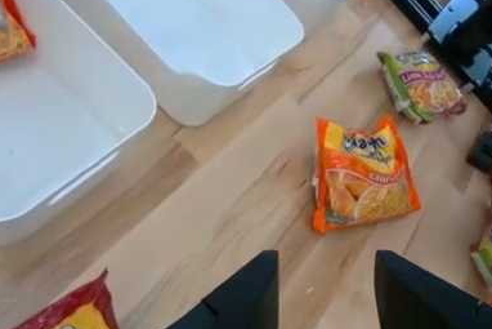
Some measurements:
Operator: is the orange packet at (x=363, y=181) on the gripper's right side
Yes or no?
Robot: yes
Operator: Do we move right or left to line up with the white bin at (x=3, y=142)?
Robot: left
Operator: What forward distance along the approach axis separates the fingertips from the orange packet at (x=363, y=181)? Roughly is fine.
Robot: 31 centimeters
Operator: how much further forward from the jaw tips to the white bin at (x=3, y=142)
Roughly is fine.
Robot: 20 centimeters
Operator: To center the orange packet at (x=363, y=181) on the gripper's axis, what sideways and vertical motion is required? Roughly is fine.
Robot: 6 centimeters right; 7 centimeters down
